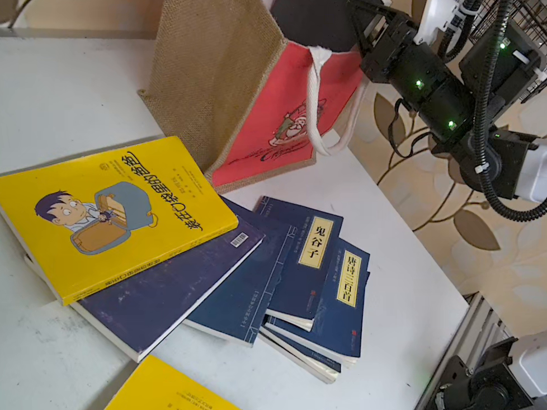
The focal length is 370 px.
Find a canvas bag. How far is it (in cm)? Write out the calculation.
Pixel: (236, 83)
Edges: (156, 43), (365, 88)
Size in pixels = sqrt((365 - 156)**2 + (88 - 43)**2) = 214 px
Real size ~ 29.1 cm
Depth = focal length * real size / size in pixels = 370 * 29.1 / 214 = 50.3 cm
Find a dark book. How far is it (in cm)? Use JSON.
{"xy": [229, 314], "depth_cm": 42.7}
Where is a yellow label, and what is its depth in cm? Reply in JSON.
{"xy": [314, 248], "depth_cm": 52.6}
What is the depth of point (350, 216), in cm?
68.8
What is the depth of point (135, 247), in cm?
39.9
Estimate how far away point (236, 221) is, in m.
0.477
